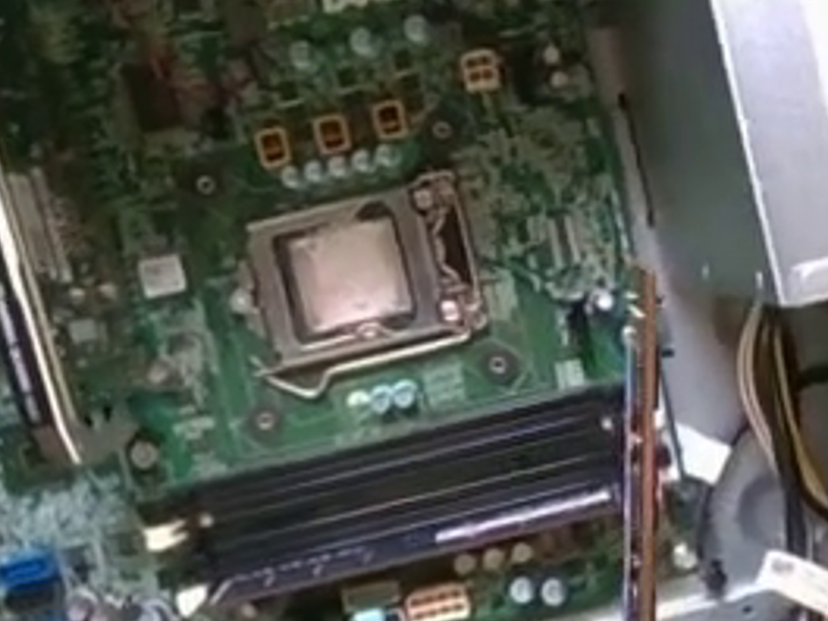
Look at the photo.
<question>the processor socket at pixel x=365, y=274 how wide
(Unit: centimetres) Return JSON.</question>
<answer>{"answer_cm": 6.7}</answer>
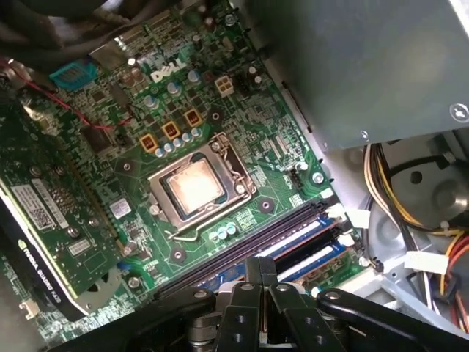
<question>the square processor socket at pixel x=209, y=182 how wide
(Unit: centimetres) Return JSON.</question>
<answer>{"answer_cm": 4.7}</answer>
